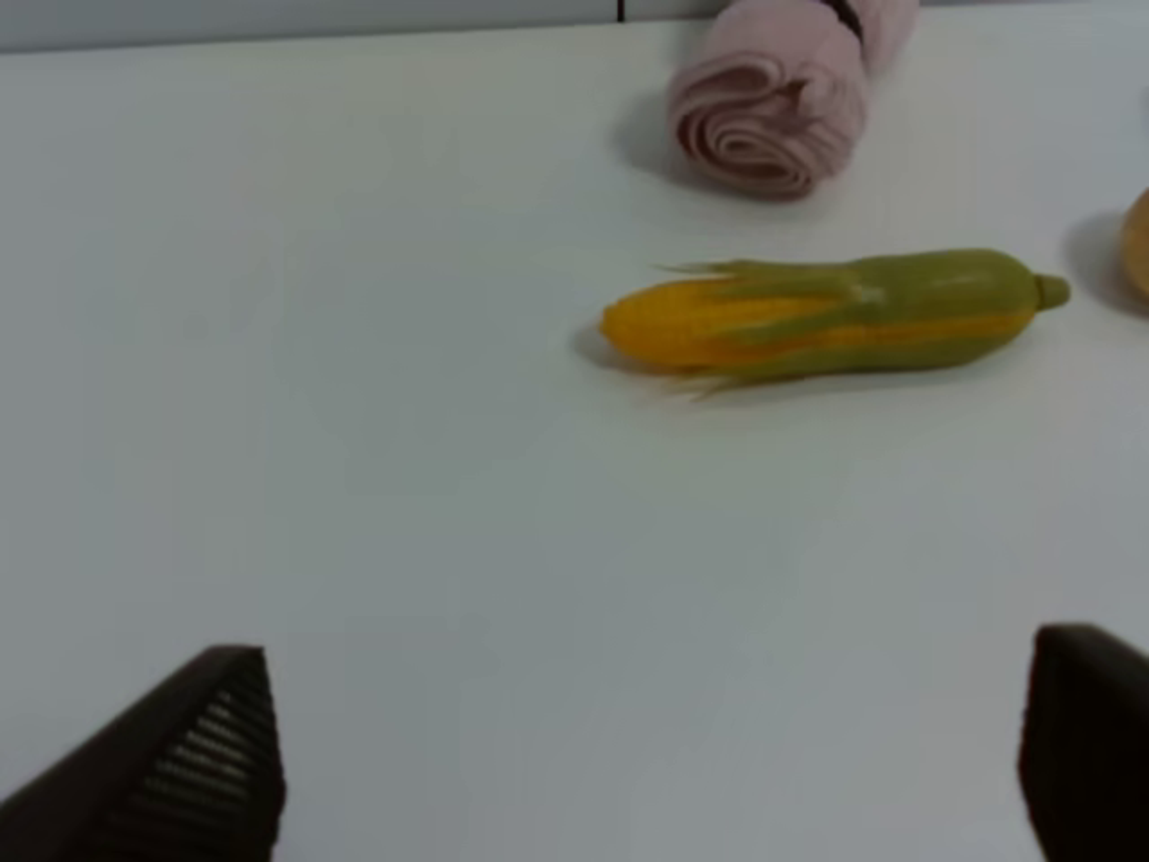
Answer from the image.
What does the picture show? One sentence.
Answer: A gripper's view of a light surface holding a corn cob in its husk, a rolled pink cloth and part of a round yellowish-orange object.
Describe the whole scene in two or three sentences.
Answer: A yellow corn cob with green husks lies on a plain, pale surface, with a rolled pink cloth tied with a dark band behind it. Part of a rounded yellowish-orange object shows at the right edge. Dark gripper fingers, one visibly ridged, appear in the two lower corners.
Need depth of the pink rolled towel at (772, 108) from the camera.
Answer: 48.1 cm
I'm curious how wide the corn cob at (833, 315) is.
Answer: 4.6 cm
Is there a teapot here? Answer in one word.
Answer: No
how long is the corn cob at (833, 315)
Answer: 19.8 cm
